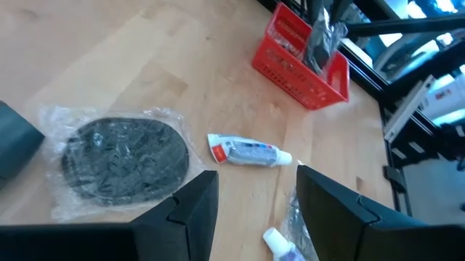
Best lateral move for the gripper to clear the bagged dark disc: right.
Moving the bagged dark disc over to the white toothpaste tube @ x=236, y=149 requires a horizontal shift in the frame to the right.
